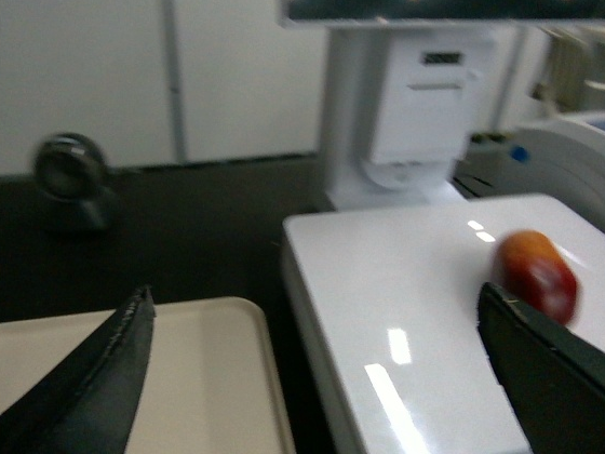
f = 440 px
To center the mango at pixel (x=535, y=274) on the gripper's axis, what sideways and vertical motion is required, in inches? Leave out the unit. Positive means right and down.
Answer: (8.0, 6.2)
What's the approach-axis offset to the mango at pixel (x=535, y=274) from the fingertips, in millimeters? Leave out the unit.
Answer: 196
